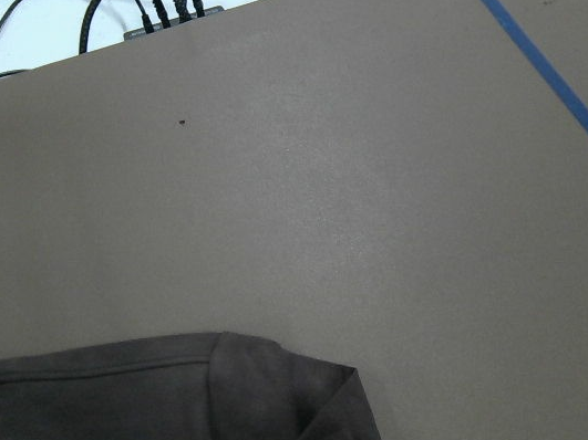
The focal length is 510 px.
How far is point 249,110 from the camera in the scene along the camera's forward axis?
0.306 m

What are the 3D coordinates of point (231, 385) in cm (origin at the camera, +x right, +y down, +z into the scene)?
(-2.8, 7.4, 22.8)

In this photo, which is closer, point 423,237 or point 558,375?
point 558,375

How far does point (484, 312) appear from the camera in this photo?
0.806 feet

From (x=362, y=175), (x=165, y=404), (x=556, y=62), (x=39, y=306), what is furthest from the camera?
(x=556, y=62)

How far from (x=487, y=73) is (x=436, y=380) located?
19.1 centimetres

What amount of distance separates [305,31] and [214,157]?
112 millimetres

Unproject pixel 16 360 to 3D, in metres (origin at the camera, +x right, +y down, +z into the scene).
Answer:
(-0.130, 0.066, 0.236)

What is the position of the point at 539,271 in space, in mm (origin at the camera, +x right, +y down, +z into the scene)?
(121, 25, 255)

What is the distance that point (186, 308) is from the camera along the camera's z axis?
0.248m

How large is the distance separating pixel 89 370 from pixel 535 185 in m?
0.245

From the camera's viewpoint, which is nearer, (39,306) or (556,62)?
(39,306)

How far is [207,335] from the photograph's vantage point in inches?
9.42

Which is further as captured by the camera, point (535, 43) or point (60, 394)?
point (535, 43)

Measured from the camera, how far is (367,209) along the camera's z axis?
0.273 metres

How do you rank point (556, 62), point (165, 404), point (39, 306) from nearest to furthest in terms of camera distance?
point (165, 404), point (39, 306), point (556, 62)

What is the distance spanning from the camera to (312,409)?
221 mm

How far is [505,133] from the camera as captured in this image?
0.295 meters

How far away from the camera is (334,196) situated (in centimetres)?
27.7

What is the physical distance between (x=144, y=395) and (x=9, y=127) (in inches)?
7.25

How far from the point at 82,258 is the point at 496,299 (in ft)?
0.681

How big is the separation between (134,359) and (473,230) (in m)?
0.179

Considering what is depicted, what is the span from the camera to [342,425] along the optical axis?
210mm
